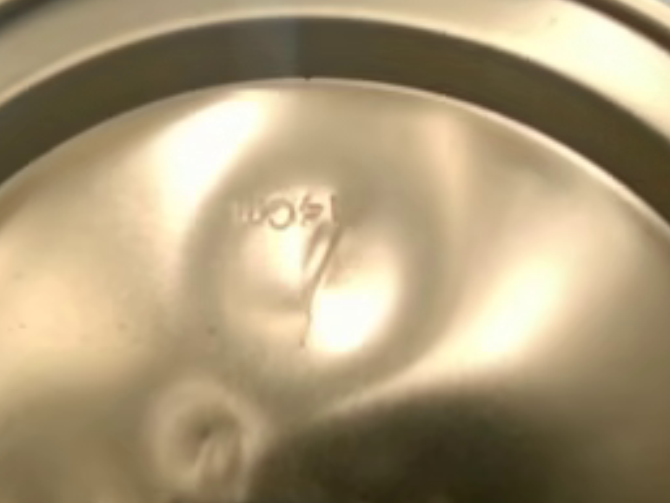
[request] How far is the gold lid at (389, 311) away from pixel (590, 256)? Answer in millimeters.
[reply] 27mm
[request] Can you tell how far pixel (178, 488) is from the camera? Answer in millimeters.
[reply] 133mm
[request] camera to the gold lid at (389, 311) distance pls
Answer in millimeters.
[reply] 132mm
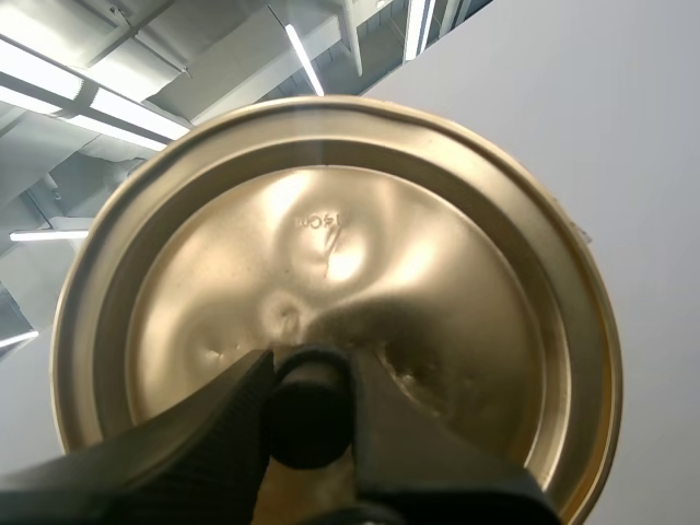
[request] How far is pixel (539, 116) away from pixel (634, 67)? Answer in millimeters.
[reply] 117mm
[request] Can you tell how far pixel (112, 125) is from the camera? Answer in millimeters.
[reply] 1378mm
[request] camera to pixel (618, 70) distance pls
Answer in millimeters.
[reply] 489mm
